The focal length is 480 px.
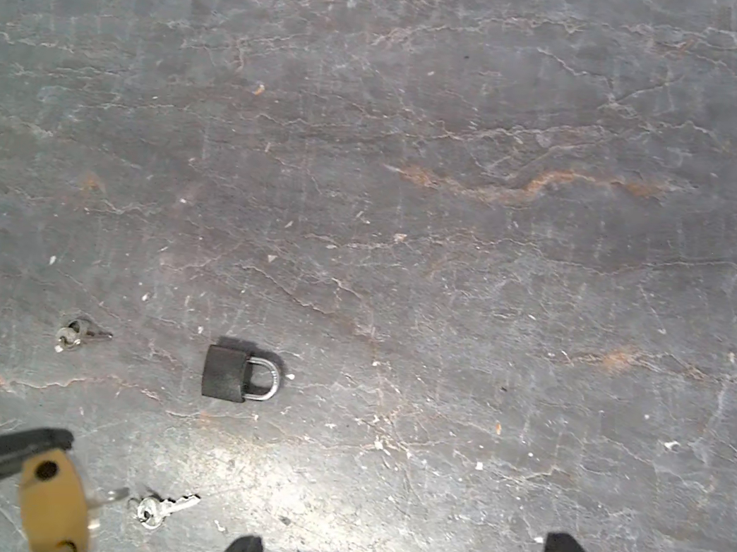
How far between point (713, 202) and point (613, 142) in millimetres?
68

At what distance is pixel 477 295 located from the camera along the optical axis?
0.299 m

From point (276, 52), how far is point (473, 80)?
5.50 inches

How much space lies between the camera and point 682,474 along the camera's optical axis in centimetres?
26.1

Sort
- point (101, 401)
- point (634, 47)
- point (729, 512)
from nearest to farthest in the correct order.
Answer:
point (729, 512), point (634, 47), point (101, 401)

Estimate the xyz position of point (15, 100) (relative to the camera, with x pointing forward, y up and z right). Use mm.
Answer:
(390, 123, -265)

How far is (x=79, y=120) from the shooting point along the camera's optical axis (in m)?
0.376

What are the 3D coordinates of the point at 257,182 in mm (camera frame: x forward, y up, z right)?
(340, 60, -75)

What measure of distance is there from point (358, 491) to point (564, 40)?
0.996ft

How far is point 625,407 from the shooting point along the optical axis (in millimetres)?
272

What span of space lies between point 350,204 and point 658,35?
0.724 feet

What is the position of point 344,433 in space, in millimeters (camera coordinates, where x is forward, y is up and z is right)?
(306, -97, -14)

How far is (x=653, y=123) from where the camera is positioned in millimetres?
288

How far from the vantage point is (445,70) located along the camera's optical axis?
320 mm

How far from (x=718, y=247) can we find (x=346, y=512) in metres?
0.277

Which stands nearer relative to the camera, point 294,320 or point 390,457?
point 390,457

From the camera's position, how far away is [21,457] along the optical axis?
0.108m

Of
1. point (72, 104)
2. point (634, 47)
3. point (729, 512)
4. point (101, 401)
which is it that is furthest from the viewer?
point (72, 104)

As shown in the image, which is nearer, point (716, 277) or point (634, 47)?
point (716, 277)

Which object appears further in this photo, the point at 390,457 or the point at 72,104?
the point at 72,104

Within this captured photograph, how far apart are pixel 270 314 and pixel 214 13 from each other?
0.210 meters

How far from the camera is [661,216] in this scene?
28.1cm

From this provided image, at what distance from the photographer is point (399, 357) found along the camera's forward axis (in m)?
0.304
